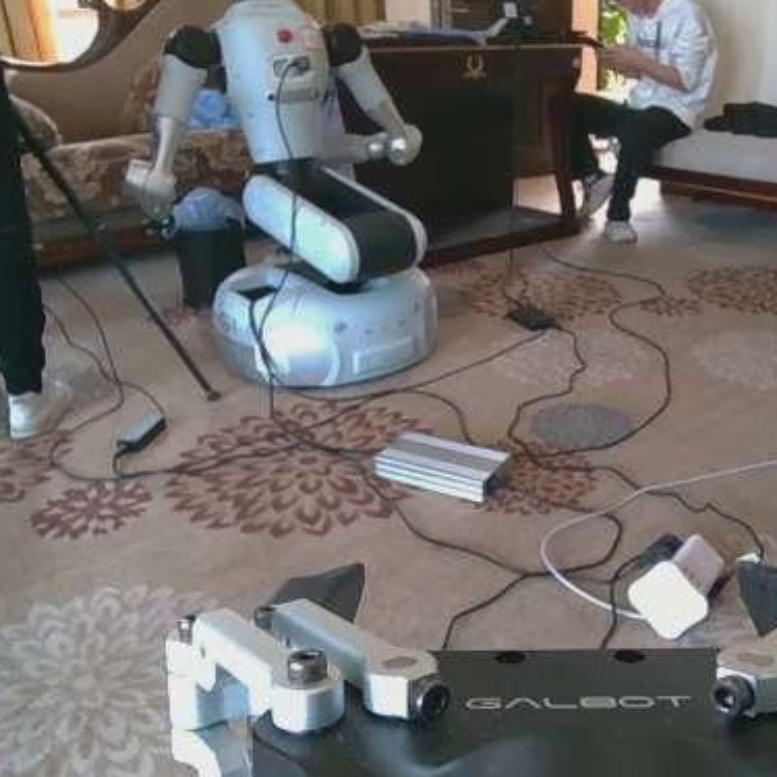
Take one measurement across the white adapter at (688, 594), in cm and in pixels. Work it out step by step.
True size ~ 10.2 cm
Edge pixels: (661, 561), (706, 616)
Apparent size = sqrt((706 - 661)**2 + (616 - 561)**2) = 71 px
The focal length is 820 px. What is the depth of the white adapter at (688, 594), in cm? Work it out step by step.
Depth = focal length * true size / apparent size = 820 * 10.2 / 71 = 117.8 cm
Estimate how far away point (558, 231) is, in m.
3.498
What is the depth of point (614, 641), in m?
1.241
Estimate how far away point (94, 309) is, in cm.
264.9
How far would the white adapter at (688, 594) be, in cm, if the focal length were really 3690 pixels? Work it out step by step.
Depth = focal length * true size / apparent size = 3690 * 10.2 / 71 = 530.1 cm
